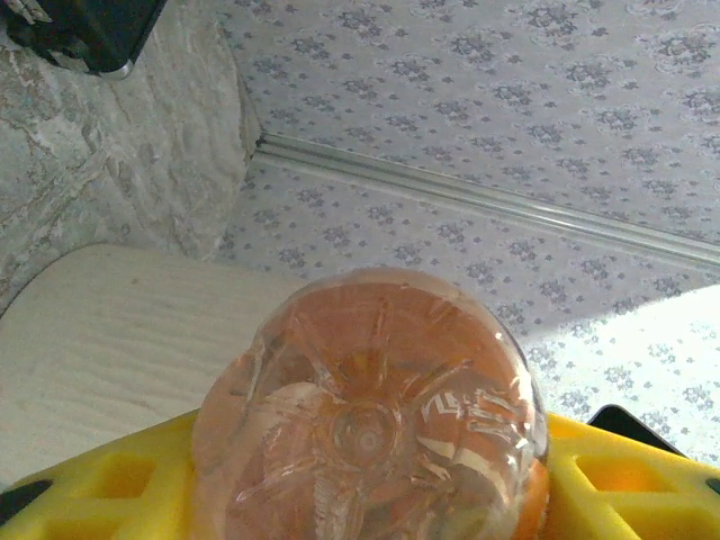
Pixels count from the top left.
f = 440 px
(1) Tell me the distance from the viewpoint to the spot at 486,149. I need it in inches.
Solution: 26.2 inches
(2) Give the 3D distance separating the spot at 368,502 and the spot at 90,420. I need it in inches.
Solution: 12.7 inches
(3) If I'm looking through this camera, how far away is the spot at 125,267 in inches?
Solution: 14.5 inches
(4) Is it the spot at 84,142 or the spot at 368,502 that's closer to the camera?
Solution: the spot at 368,502
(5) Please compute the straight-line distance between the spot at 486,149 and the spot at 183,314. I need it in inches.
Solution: 20.0 inches
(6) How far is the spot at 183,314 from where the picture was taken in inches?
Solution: 13.4 inches
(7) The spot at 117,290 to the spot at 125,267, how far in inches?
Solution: 1.0 inches
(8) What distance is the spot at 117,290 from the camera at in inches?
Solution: 13.8 inches
